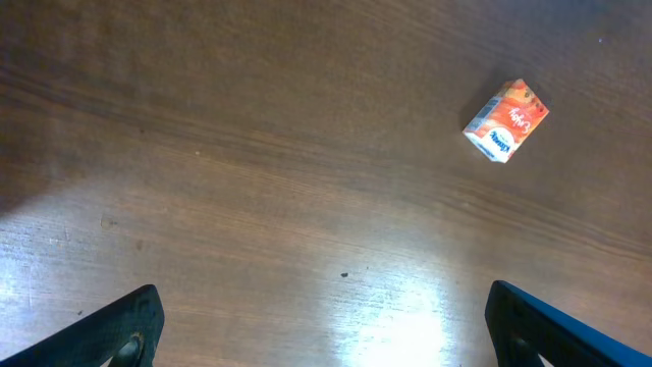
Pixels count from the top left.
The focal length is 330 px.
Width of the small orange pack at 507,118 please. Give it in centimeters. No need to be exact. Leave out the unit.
5
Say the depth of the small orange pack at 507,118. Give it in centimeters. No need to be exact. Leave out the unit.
35
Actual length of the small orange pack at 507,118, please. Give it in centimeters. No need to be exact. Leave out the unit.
8
